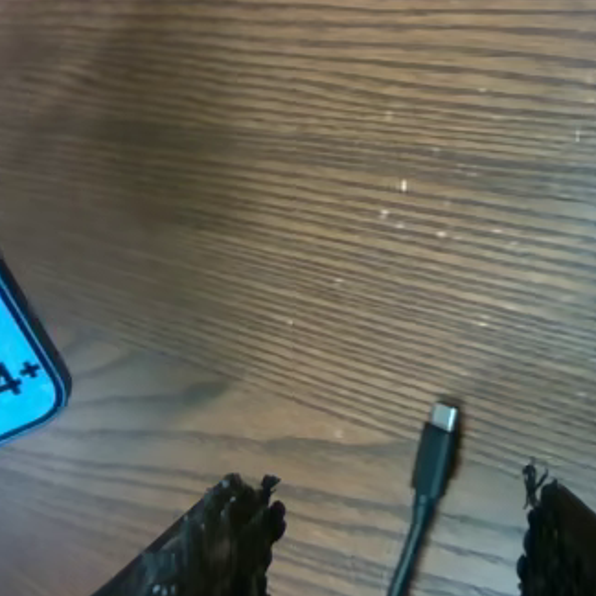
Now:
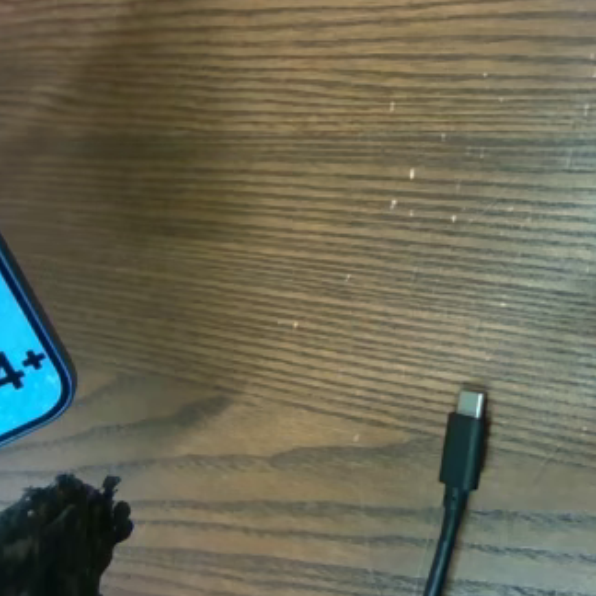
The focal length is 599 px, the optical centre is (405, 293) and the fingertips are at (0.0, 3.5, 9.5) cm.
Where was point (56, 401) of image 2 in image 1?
[50, 406]
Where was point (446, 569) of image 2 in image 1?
[413, 563]
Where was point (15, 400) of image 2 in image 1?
[14, 404]
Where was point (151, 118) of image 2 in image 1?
[163, 107]
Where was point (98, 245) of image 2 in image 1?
[114, 227]
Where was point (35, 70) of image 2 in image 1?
[59, 49]
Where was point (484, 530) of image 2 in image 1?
[451, 532]
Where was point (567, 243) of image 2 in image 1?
[548, 270]
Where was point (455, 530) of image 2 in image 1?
[423, 530]
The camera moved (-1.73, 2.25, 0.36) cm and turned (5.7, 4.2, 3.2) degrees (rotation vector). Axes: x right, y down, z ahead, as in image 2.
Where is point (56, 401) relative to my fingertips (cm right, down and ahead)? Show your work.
Match in image 1: (50, 406)
Lens distortion: small
With the camera's turn undone = (50, 406) rotated by (-5.7, -4.2, -3.2) degrees = (-14, 499)
Parallax in y = 499 - 401 = 98 px
Pixels from centre = 499 - 293 = 206 px
Depth = (focal length · move down - pixels from centre · move ahead) / parallax = (599 · 2.25 - 206 · 0.36) / 98 = (1347.75 - 74.16) / 98 = 1273.59 / 98 = 13.0 cm
Right of the camera = (x - centre x) · depth / focal length = (56 - 405) · 13.0 / 599 = -7.6 cm
Down from the camera = (y - centre y) · depth / focal length = (401 - 293) · 13.0 / 599 = 2.3 cm
Offset = (right, down, depth) - fingertips = (-7.6, 2.3, 13.0) - (0.0, 3.5, 9.5) = (-7.6, -1.2, 3.5) cm
Between the fingers? no
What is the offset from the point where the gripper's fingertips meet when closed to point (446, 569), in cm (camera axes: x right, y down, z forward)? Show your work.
Match in image 1: (413, 563)
Lens distortion: small
With the camera's turn undone = (413, 563) rotated by (-5.7, -4.2, -3.2) degrees = (386, 639)
Parallax in y = 639 - 569 = 70 px
Pixels from centre = 639 - 293 = 346 px
Depth = (focal length · move down - pixels from centre · move ahead) / parallax = (599 · 2.25 - 346 · 0.36) / 70 = (1347.75 - 124.56) / 70 = 1223.19 / 70 = 17.5 cm
Right of the camera = (x - centre x) · depth / focal length = (446 - 405) · 17.5 / 599 = 1.2 cm
Down from the camera = (y - centre y) · depth / focal length = (569 - 293) · 17.5 / 599 = 8.1 cm
Offset = (right, down, depth) - fingertips = (1.2, 8.1, 17.5) - (0.0, 3.5, 9.5) = (1.2, 4.6, 8.0) cm
Between the fingers? no
